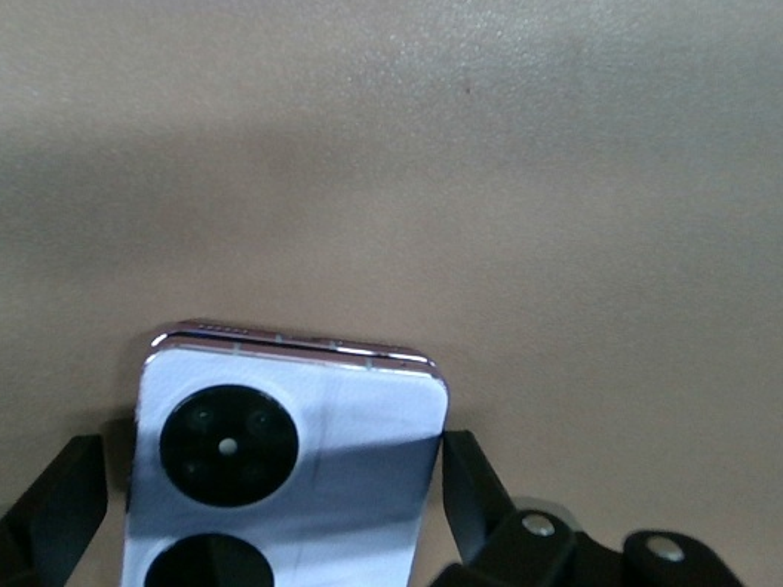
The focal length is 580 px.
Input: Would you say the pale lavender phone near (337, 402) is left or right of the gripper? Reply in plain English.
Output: Relative to the gripper, the pale lavender phone near (337, 402) is on the right.
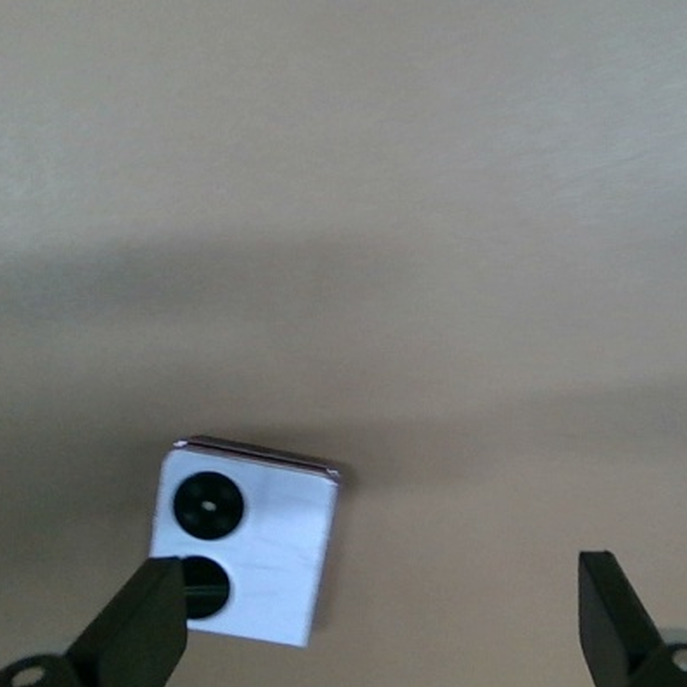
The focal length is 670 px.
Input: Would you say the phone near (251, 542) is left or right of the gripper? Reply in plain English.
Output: Relative to the gripper, the phone near (251, 542) is on the left.
